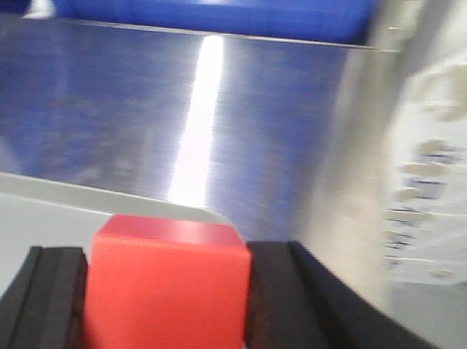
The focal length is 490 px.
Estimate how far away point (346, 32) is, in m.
0.521
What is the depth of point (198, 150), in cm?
41.6
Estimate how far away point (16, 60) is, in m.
0.517
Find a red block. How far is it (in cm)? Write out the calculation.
Position in the image: (167, 281)
Edge pixels: (86, 303), (244, 318)
Span in pixels = √((244 − 86)² + (318 − 303)²) = 159 px
Actual span ≈ 3.2 cm
Depth = focal length × actual span / span in pixels = 490 × 3.2 / 159 = 9.9 cm
